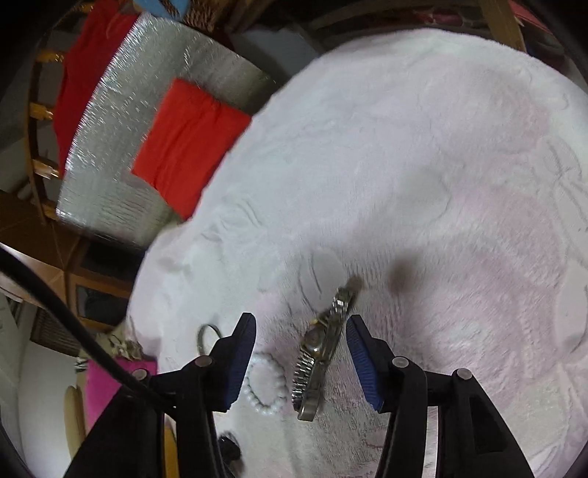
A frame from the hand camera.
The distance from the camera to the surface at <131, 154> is 64 cm.
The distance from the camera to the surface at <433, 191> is 14 cm.
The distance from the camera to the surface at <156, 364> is 56 cm.
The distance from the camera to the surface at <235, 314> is 25 cm.
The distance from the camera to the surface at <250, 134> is 44 cm.
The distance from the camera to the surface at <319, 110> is 27 cm.
